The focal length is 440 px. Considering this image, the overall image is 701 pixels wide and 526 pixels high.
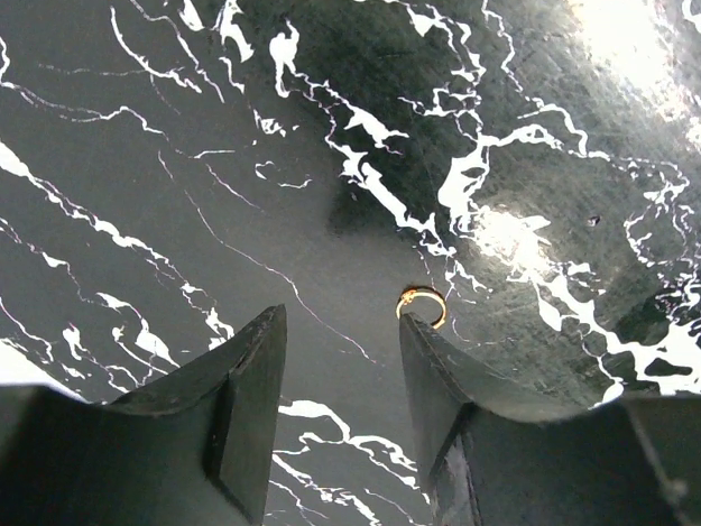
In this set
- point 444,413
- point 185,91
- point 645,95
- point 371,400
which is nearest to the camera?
point 444,413

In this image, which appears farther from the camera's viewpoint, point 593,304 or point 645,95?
point 593,304

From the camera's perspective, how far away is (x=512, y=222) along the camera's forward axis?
0.165 m

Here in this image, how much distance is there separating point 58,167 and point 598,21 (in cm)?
21.3

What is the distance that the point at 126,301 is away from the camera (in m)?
0.217

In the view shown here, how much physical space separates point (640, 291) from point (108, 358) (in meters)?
0.259

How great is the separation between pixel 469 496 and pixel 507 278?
4.59 inches

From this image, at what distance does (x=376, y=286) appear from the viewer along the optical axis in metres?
0.188

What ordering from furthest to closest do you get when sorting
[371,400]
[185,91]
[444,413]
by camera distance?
[371,400] > [185,91] > [444,413]

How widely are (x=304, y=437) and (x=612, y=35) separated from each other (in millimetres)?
224

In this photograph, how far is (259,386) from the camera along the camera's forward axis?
104mm

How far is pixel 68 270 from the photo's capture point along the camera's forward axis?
21.4cm

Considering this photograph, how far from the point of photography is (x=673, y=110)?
13.9 centimetres

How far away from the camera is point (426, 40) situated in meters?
0.143

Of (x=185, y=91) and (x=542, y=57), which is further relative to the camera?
(x=185, y=91)

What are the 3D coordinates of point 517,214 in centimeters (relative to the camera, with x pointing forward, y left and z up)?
(16.3, -6.3, 1.8)

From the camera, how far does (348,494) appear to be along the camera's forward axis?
0.833 ft

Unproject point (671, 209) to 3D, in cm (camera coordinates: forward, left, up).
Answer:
(15.2, -11.3, 1.9)

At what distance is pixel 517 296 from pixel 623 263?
0.132ft

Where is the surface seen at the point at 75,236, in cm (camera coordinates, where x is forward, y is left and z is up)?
(20.4, 12.9, 1.3)

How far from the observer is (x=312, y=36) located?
0.486 ft

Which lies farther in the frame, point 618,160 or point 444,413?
point 618,160

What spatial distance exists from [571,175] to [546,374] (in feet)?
0.295
